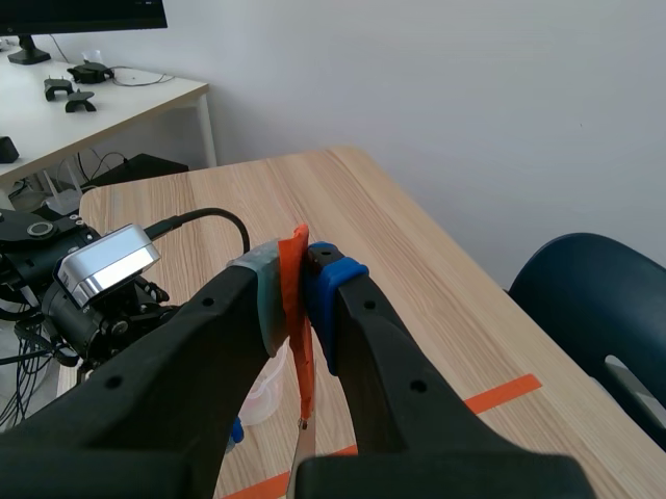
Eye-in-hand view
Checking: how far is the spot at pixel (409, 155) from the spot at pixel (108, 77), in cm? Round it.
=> 98 cm
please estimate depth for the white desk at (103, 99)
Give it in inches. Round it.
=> 45 in
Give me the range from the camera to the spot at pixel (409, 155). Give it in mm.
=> 1131 mm
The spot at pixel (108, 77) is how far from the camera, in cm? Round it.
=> 128 cm
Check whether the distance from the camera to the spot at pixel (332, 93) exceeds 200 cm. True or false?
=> false
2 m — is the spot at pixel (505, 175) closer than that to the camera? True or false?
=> true
